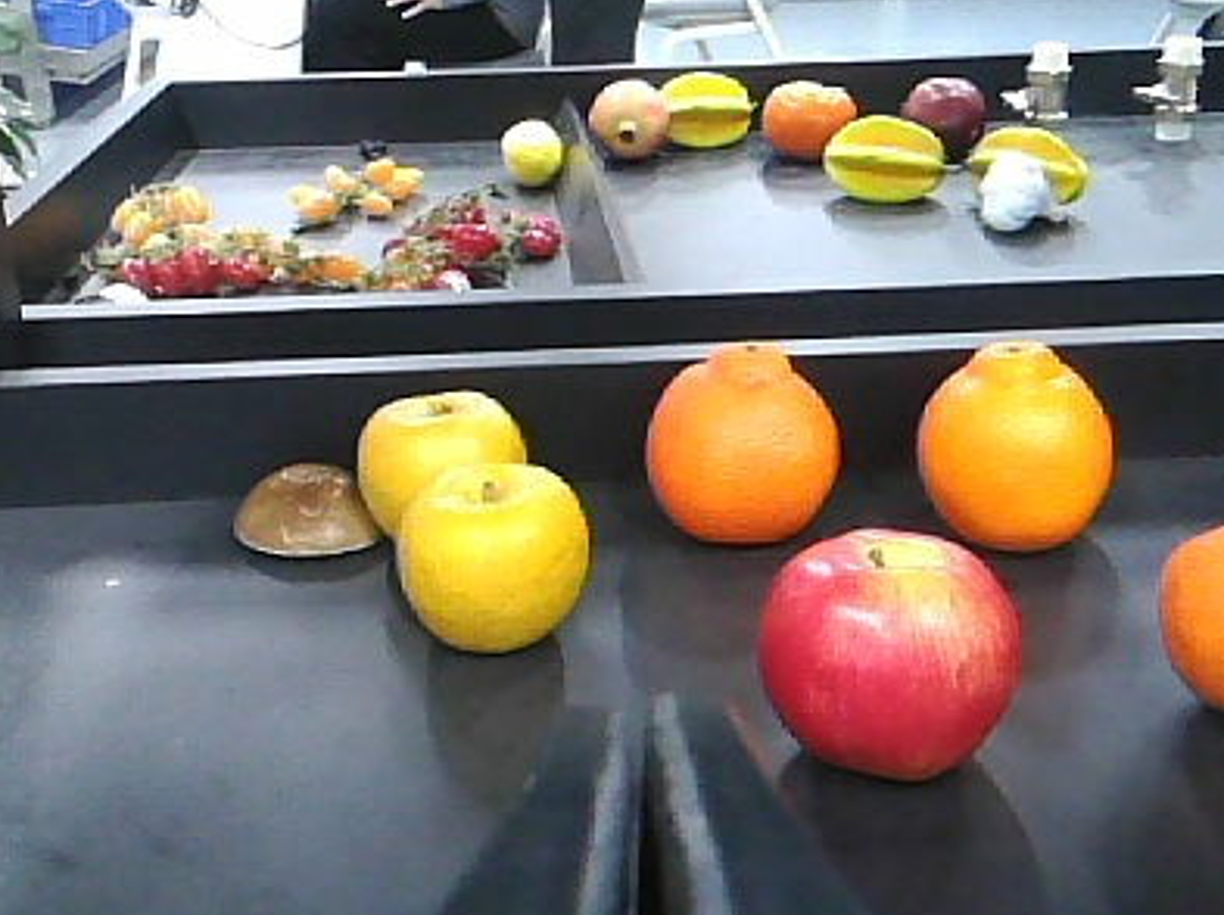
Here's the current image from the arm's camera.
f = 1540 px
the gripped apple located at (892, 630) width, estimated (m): 0.095
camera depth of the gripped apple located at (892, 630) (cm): 54.9
